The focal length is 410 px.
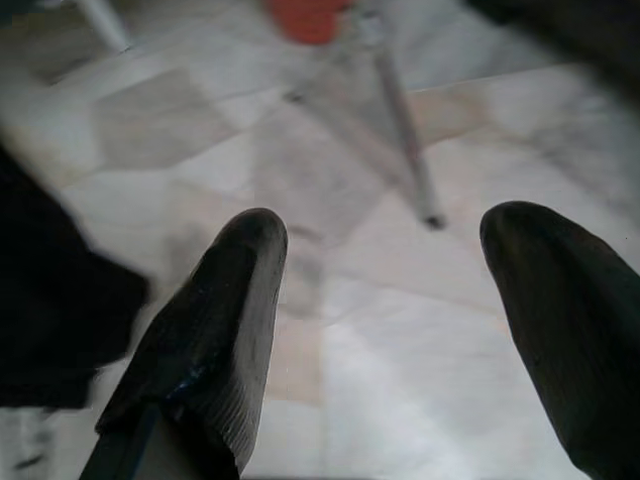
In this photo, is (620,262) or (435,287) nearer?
(620,262)

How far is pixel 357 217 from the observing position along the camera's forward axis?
77.4 centimetres

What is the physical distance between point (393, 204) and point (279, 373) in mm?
372

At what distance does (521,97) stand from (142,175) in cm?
80.1

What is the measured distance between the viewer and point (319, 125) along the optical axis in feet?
2.751

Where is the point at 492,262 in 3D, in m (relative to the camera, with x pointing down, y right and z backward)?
(0.005, 0.042, -0.098)

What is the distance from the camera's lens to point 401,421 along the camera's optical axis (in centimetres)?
63.7

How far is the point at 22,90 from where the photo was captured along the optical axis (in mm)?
906

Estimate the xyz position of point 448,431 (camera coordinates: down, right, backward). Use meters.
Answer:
(0.296, 0.199, -0.630)

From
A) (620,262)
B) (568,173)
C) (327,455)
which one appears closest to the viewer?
(620,262)

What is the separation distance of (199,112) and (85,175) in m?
0.268

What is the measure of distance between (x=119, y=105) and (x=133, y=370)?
0.970m

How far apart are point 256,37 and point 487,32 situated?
523mm

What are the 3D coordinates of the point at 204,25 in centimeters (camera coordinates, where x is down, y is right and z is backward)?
(-50.8, -27.3, -94.8)

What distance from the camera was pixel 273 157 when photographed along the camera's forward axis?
820 mm

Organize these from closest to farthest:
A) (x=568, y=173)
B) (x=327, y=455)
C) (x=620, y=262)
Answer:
(x=620, y=262) → (x=327, y=455) → (x=568, y=173)

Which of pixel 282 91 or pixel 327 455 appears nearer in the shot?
pixel 327 455

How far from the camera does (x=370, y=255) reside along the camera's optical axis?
746 millimetres

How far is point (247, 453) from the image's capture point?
0.070m

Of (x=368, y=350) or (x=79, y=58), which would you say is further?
(x=79, y=58)

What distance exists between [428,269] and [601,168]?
0.411m

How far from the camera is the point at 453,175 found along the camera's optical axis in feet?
2.607

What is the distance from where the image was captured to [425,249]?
746 mm
